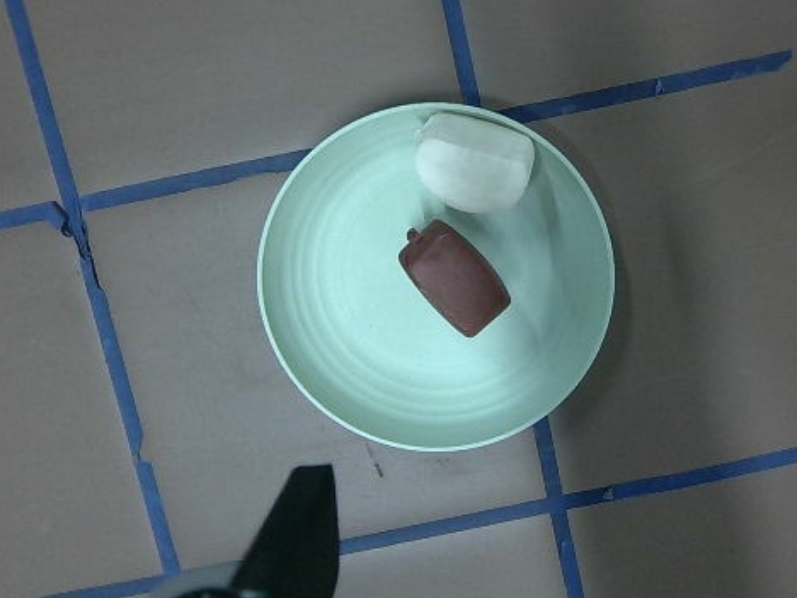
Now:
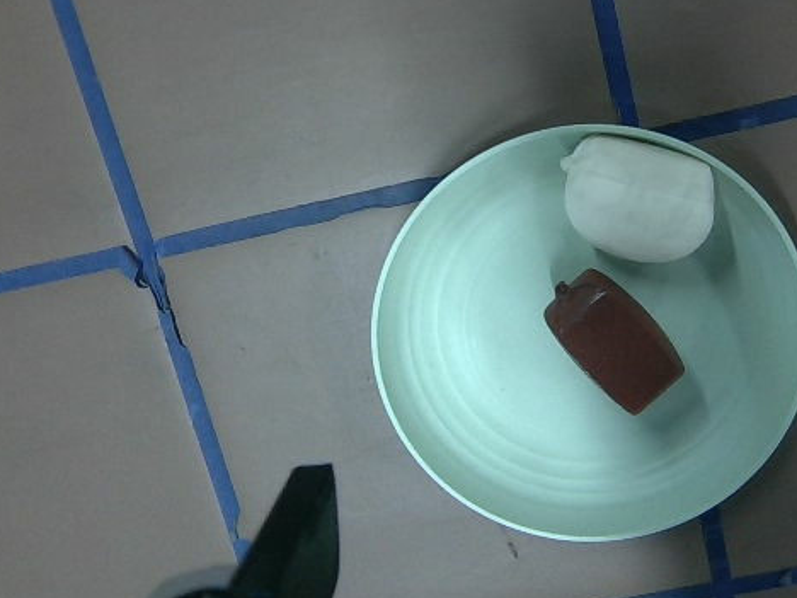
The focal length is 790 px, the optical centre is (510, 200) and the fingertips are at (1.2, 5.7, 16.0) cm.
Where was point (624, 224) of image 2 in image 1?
[459, 180]
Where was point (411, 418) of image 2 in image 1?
[292, 350]
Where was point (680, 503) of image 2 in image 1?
[512, 418]
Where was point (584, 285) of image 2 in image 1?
[430, 232]
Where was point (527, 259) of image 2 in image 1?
[391, 215]
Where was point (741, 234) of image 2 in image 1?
[561, 197]
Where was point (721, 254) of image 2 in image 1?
[548, 214]
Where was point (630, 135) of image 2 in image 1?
[469, 113]
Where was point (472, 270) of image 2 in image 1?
[346, 224]
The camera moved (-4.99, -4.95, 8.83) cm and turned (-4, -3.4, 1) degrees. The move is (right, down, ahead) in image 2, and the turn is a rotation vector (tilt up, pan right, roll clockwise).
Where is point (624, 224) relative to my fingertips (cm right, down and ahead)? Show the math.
In image 1: (459, 180)
Lens distortion: small
Without the rotation = (459, 180) rotated by (4, 3.4, -1) degrees = (505, 125)
Shift in x = 505 - 624 = -119 px
Pixels from centre = 505 - 510 = -5 px
Depth = (focal length * move right - pixels from centre * move ahead) / shift = (790 * (-4.99) - (-5) * 8.83) / (-119) = (-3942.1 - (-44.15)) / (-119) = -3897.95 / (-119) = 32.8 cm
Right of the camera = (x - centre x) * depth / focal length = (624 - 510) * 32.8 / 790 = 4.7 cm
Down from the camera = (y - centre y) * depth / focal length = (224 - 200) * 32.8 / 790 = 1.0 cm
From the fingertips = (right, down, depth) - fingertips = (4.7, 1.0, 32.8) - (1.2, 5.7, 16.0) = (3.5, -4.7, 16.8) cm
Would the fingertips close on that exact spot? no
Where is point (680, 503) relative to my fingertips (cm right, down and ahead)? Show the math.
In image 1: (512, 418)
Lens distortion: small
Without the rotation = (512, 418) rotated by (4, 3.4, -1) degrees = (562, 360)
Shift in y = 360 - 503 = -143 px
Pixels from centre = 360 - 200 = 160 px
Depth = (focal length * move down - pixels from centre * move ahead) / shift = (790 * (-4.95) - 160 * 8.83) / (-143) = (-3910.5 - 1412.8) / (-143) = -5323.3 / (-143) = 37.2 cm
Right of the camera = (x - centre x) * depth / focal length = (680 - 510) * 37.2 / 790 = 8.0 cm
Down from the camera = (y - centre y) * depth / focal length = (503 - 200) * 37.2 / 790 = 14.3 cm
From the fingertips = (right, down, depth) - fingertips = (8.0, 14.3, 37.2) - (1.2, 5.7, 16.0) = (6.8, 8.6, 21.2) cm
Would the fingertips close on that exact spot? no
